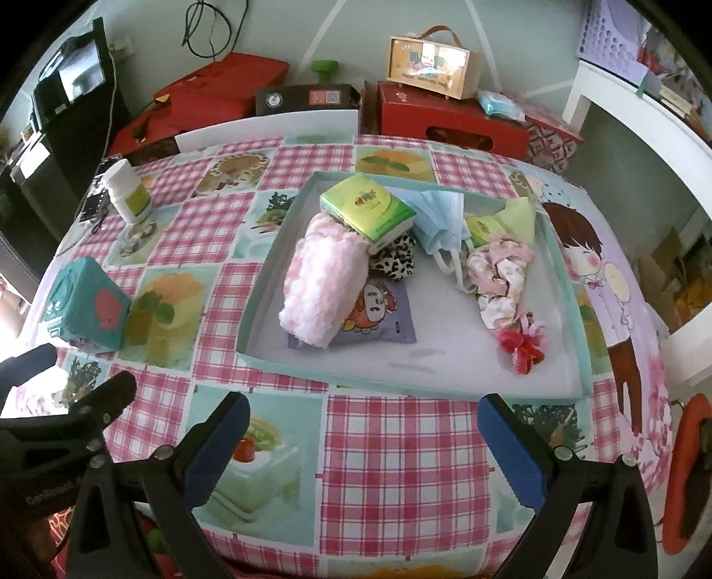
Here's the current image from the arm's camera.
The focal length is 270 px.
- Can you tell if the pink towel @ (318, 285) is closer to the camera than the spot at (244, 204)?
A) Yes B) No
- A
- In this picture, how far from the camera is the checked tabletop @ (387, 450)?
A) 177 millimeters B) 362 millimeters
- A
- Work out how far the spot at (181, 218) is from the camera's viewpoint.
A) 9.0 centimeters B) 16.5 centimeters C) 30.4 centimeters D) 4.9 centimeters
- C
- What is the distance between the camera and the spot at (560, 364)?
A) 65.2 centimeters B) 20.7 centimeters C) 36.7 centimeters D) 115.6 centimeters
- B
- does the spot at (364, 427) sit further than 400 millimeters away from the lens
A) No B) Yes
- A
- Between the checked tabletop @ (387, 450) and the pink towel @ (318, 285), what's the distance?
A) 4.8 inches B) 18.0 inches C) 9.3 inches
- A
